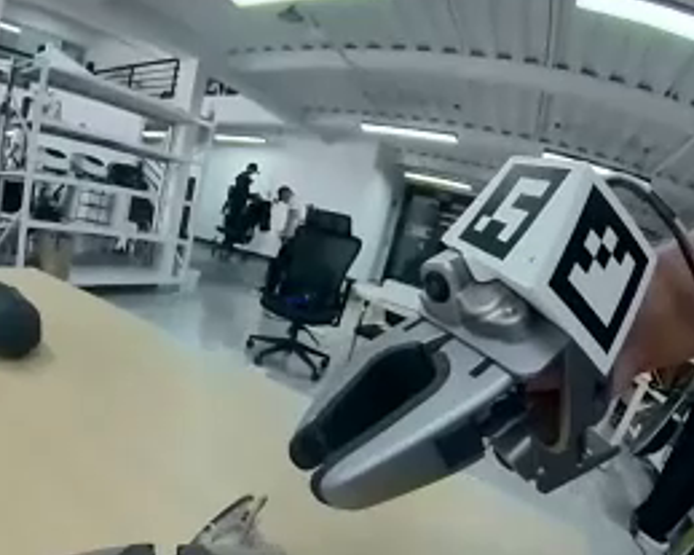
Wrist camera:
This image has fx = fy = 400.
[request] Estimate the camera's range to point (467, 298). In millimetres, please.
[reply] Somewhere near 207 millimetres.
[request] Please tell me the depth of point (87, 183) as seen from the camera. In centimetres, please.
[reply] Looks like 266.5 centimetres.
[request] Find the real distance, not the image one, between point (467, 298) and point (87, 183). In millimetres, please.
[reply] About 3247 millimetres.
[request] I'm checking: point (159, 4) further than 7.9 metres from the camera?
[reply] No
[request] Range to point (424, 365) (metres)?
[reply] About 0.238 metres from the camera.
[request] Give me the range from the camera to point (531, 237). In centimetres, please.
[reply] Roughly 18.8 centimetres from the viewpoint.
